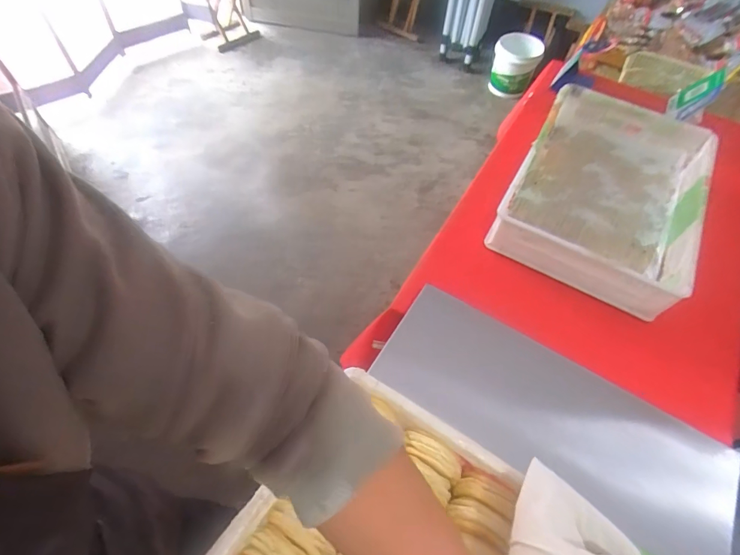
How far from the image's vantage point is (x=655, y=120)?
3.783 feet

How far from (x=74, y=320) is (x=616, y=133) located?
1.374 metres

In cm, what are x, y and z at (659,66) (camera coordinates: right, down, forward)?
(97.7, -71.2, 140.8)

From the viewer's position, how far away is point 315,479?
0.924ft

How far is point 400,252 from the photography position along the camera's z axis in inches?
76.62

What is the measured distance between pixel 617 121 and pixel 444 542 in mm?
1260

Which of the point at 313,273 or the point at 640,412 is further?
the point at 313,273

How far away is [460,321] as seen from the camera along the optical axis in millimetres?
896

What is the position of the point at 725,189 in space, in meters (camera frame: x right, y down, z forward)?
(1.209, -0.299, 1.419)

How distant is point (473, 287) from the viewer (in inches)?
41.87

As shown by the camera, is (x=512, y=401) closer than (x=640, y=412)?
No

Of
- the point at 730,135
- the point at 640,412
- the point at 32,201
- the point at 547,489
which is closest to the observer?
the point at 32,201

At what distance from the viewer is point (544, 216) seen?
109.7 cm

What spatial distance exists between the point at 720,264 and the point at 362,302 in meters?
1.244

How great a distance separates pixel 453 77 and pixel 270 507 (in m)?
2.643

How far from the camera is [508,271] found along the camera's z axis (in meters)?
1.007

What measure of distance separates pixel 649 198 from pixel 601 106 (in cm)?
28.9

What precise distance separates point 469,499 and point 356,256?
57.35 inches

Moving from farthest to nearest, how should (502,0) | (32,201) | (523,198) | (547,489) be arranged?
(502,0), (523,198), (547,489), (32,201)

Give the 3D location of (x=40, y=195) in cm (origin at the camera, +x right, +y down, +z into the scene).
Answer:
(-15.9, -4.0, 20.2)

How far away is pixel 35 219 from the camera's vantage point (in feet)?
0.650

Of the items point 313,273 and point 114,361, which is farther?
point 313,273

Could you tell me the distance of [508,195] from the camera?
3.116ft
